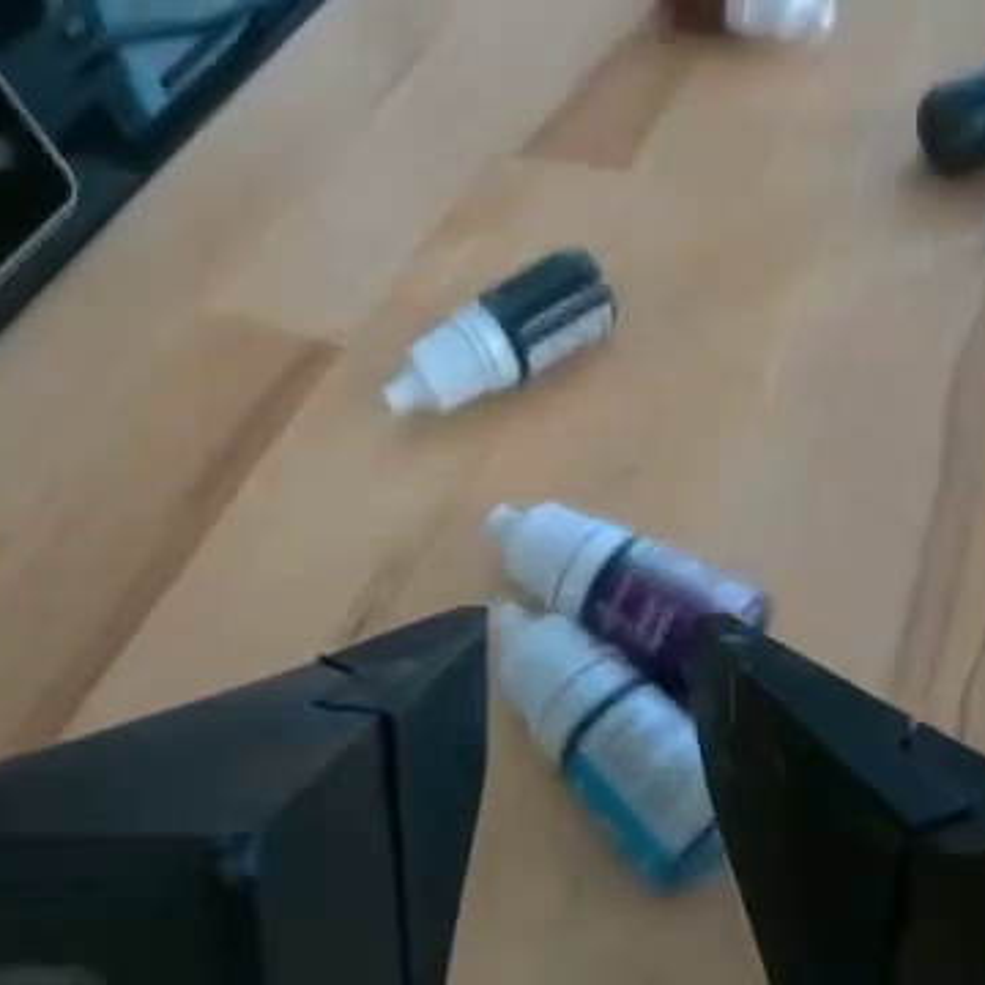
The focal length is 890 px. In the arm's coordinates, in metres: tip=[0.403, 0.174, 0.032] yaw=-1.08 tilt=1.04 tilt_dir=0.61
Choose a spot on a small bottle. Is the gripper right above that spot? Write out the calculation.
Small bottle: pixel (540, 316)
Going straight down, the gripper lands at: (618, 703)
Error right in the image ~ -0.009 m
Error up in the image ~ 0.082 m
Image right, in the arm's axes = (cos(yaw), sin(yaw)) = (cos(-1.08), sin(-1.08)) = (0.471, -0.882)
Image up, in the arm's axes = (-sin(yaw), cos(yaw)) = (0.882, 0.471)
Move = error right * image right + error up * image up = -0.009 * (0.471, -0.882) + 0.082 * (0.882, 0.471) = (0.068, 0.047) m
Goal = tip + move = (0.403, 0.174) + (0.068, 0.047) = (0.471, 0.221) m
Distance to move = sqrt(0.068**2 + 0.047**2) = 0.083 m
Lined up (within 0.02 m)? 0.083 >= 0.02, so no
